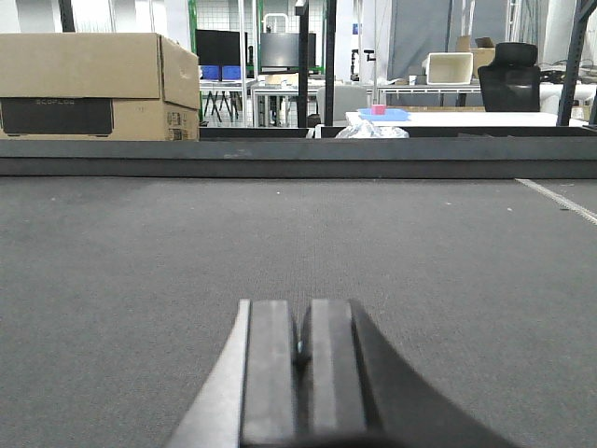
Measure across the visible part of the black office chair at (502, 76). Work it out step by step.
Actual size ~ 39.2 cm
Edge pixels: (478, 76), (540, 76)
Size in pixels = 540 - 478 = 62 px
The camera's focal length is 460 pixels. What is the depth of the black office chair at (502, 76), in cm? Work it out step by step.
Depth = focal length * actual size / size in pixels = 460 * 39.2 / 62 = 290.8 cm
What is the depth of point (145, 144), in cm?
95.4
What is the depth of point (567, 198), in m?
0.81
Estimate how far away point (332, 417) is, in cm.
7.7
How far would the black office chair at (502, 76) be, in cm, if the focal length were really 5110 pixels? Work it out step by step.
Depth = focal length * actual size / size in pixels = 5110 * 39.2 / 62 = 3230.8 cm
